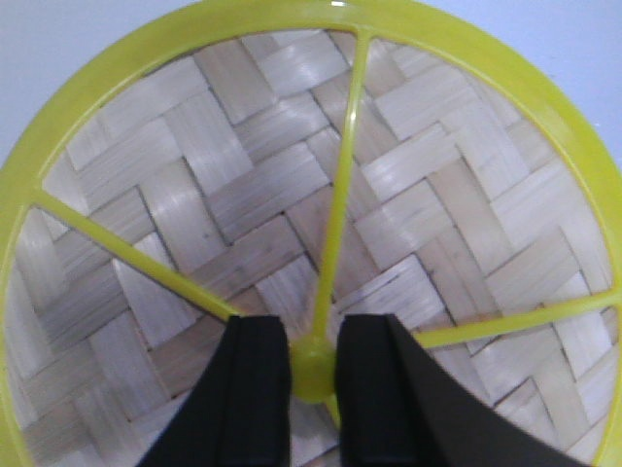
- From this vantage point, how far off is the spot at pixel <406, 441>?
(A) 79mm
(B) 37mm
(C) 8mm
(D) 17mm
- A
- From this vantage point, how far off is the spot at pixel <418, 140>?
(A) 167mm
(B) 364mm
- A
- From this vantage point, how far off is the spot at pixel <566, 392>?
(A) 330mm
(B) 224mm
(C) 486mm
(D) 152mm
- D
